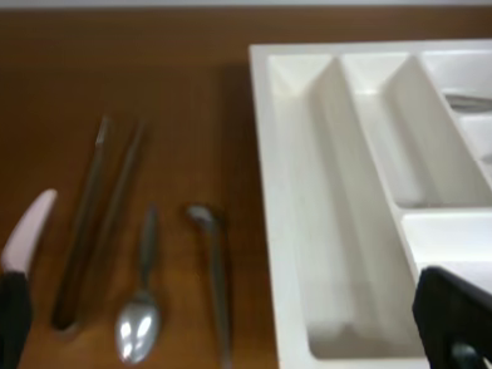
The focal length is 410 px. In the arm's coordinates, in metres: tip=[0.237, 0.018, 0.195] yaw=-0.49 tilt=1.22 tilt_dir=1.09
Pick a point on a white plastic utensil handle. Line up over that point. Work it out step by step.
White plastic utensil handle: pixel (21, 241)
Spot straight below the gripper: below the picture
Error right in the picture ≈ -0.173 m
Error up in the picture ≈ 0.131 m
Picture right, in the arm's axes = (cos(yaw), sin(yaw)) = (cos(-0.49), sin(-0.49)) = (0.882, -0.471)
Picture up, in the arm's axes = (-sin(yaw), cos(yaw)) = (0.471, 0.882)
Move = error right × picture right + error up × picture up = -0.173 × (0.882, -0.471) + 0.131 × (0.471, 0.882) = (-0.091, 0.197) m
New position = tip + move = (0.237, 0.018) + (-0.091, 0.197) = (0.146, 0.215) m
Length of the move = √((-0.091)² + 0.197²) = 0.217 m
Lined up before the move (within 0.02 m)? 0.217 ≥ 0.02, so no
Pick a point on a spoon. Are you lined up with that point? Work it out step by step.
Spoon: pixel (139, 315)
Spot straight below the gripper: below the picture
Error right in the picture ≈ -0.065 m
Error up in the picture ≈ 0.071 m
Picture right, in the arm's axes = (cos(yaw), sin(yaw)) = (cos(-0.49), sin(-0.49)) = (0.882, -0.471)
Picture up, in the arm's axes = (-sin(yaw), cos(yaw)) = (0.471, 0.882)
Move = error right × picture right + error up × picture up = -0.065 × (0.882, -0.471) + 0.071 × (0.471, 0.882) = (-0.024, 0.093) m
New position = tip + move = (0.237, 0.018) + (-0.024, 0.093) = (0.213, 0.111) m
Length of the move = √((-0.024)² + 0.093²) = 0.096 m
Lined up (within 0.02 m)? 0.096 ≥ 0.02, so no
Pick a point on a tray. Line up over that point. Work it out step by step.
Tray: pixel (390, 202)
Spot straight below the gripper: below the picture
Error right in the picture ≈ 0.119 m
Error up in the picture ≈ 0.137 m
Picture right, in the arm's axes = (cos(yaw), sin(yaw)) = (cos(-0.49), sin(-0.49)) = (0.882, -0.471)
Picture up, in the arm's axes = (-sin(yaw), cos(yaw)) = (0.471, 0.882)
Move = error right × picture right + error up × picture up = 0.119 × (0.882, -0.471) + 0.137 × (0.471, 0.882) = (0.169, 0.065) m
New position = tip + move = (0.237, 0.018) + (0.169, 0.065) = (0.406, 0.083) m
Length of the move = √(0.169² + 0.065²) = 0.181 m
Lined up before the move (within 0.02 m)? 0.181 ≥ 0.02, so no
